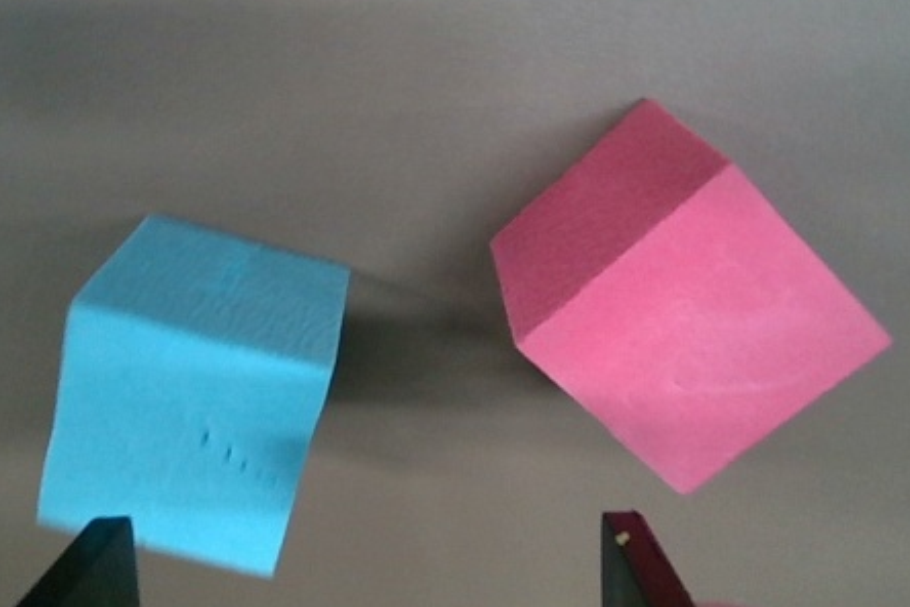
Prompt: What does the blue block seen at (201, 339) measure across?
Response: about 0.057 metres

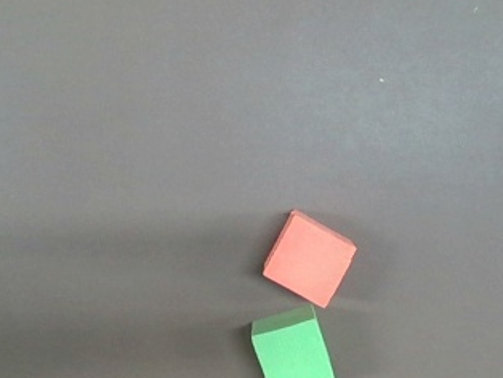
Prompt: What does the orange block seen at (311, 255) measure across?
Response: about 0.063 metres

